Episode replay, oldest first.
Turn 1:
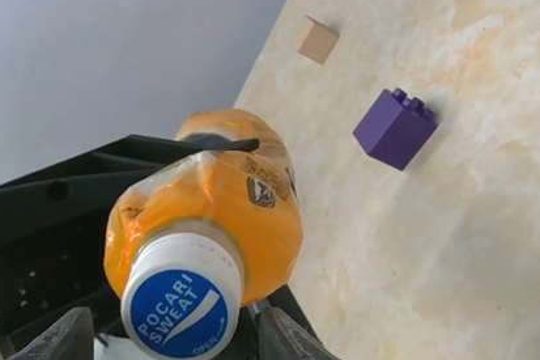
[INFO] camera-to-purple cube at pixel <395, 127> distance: 37 cm.
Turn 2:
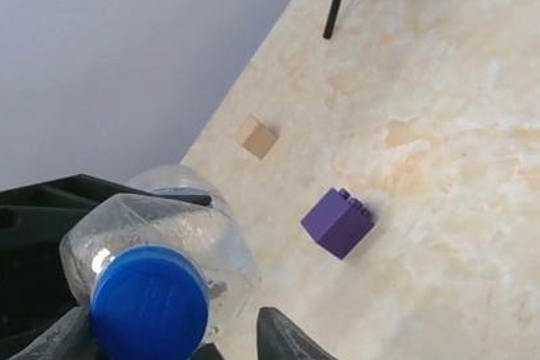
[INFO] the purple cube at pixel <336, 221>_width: 4 cm.
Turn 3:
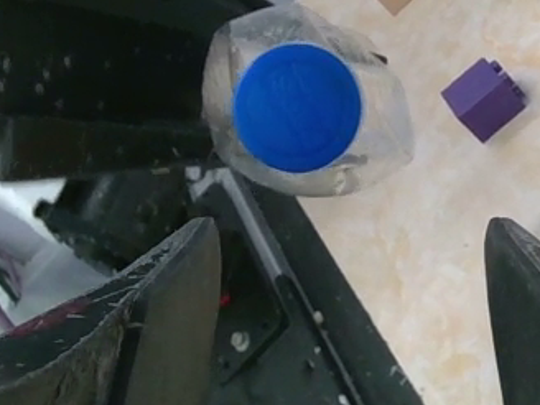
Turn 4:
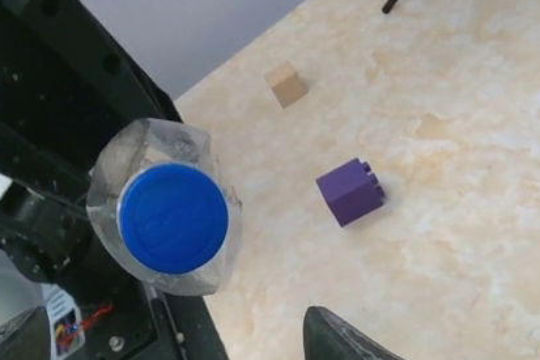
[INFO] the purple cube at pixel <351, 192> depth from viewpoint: 44 cm.
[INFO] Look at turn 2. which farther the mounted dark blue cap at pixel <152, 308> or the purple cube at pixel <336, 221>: The purple cube.
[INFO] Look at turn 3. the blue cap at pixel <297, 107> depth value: 16 cm.
